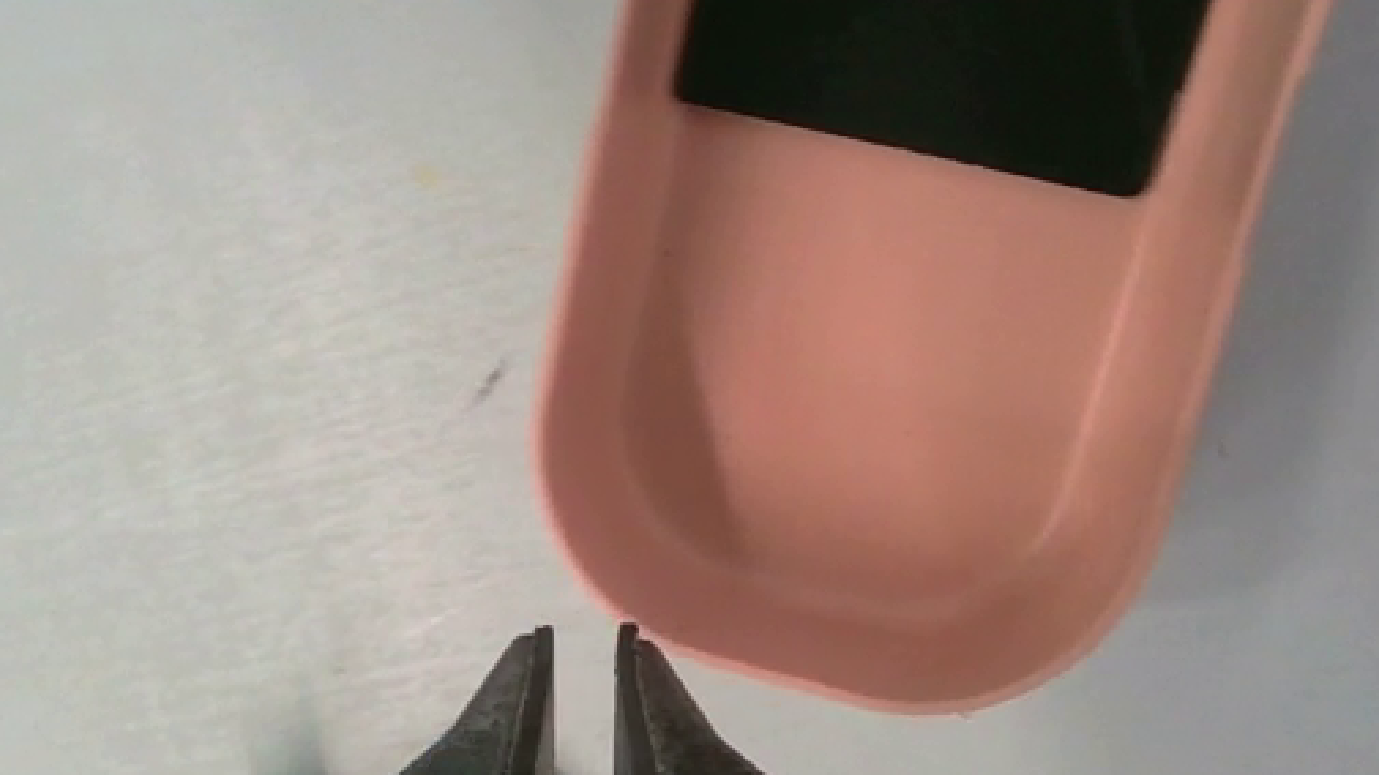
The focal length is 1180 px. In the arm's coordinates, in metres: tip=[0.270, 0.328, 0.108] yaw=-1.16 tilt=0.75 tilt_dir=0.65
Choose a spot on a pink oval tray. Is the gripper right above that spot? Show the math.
Pink oval tray: pixel (886, 337)
Going straight down, the gripper lands at: (681, 536)
Offset right in the image ~ 0.039 m
Offset up in the image ~ 0.039 m
Image right, in the arm's axes = (cos(yaw), sin(yaw)) = (cos(-1.16), sin(-1.16)) = (0.399, -0.917)
Image up, in the arm's axes = (-sin(yaw), cos(yaw)) = (0.917, 0.399)
Move = offset right * image right + offset up * image up = 0.039 * (0.399, -0.917) + 0.039 * (0.917, 0.399) = (0.051, -0.020) m
Target = tip + move = (0.270, 0.328) + (0.051, -0.020) = (0.321, 0.308) m
Length of the move = sqrt(0.051**2 + (-0.020)**2) = 0.055 m
Lined up (within 0.02 m)? 0.055 >= 0.02, so no
